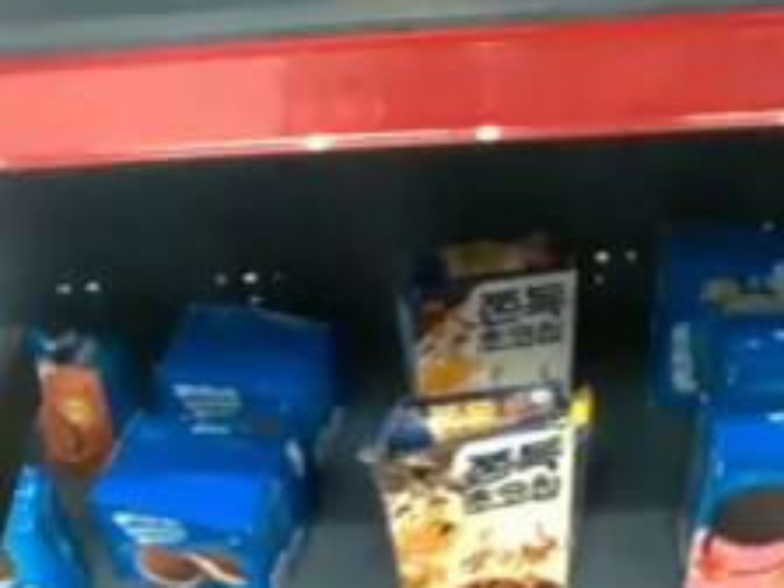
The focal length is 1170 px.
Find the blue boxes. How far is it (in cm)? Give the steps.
Location: (218, 477)
Edge pixels: (91, 488), (301, 530)
Apparent size = √((301 − 91)² + (530 − 488)²) = 214 px
True size ≈ 13.2 cm
Distance = focal length × true size ÷ apparent size = 1170 × 13.2 ÷ 214 = 72.2 cm
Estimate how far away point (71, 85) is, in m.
0.429
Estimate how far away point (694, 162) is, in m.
0.797
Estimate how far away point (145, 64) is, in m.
0.424
